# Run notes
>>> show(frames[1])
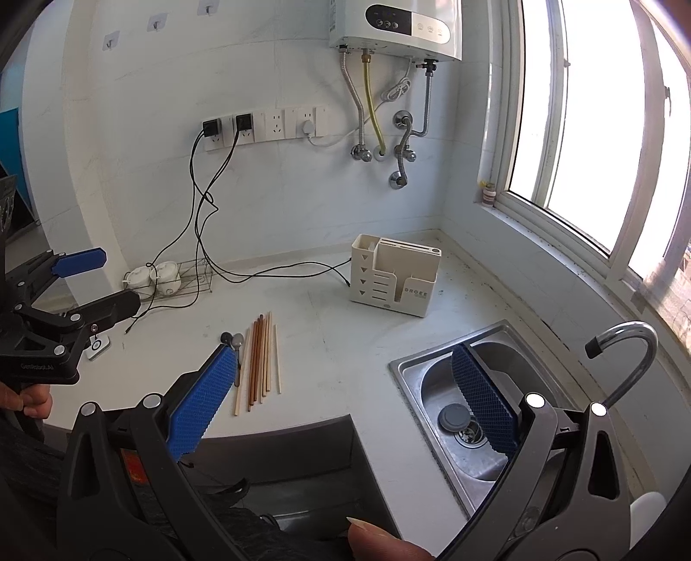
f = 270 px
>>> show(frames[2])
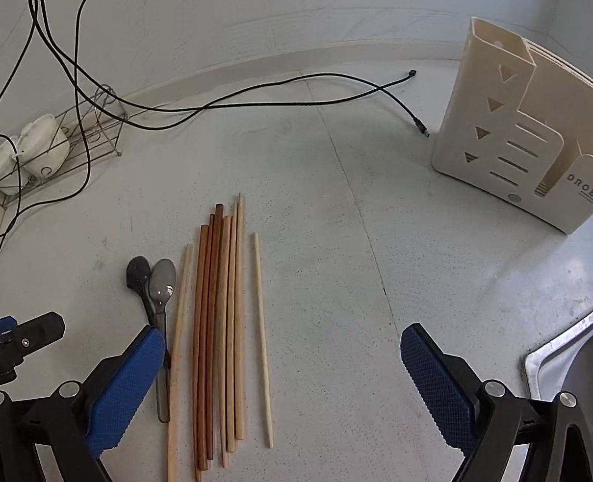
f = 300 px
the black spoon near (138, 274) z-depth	0.279 m
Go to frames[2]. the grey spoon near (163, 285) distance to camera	0.277 m
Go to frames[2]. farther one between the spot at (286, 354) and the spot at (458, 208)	the spot at (458, 208)
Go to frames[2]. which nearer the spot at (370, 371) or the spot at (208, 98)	the spot at (370, 371)
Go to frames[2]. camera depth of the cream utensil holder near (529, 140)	0.208 m
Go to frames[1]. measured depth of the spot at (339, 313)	0.682 m
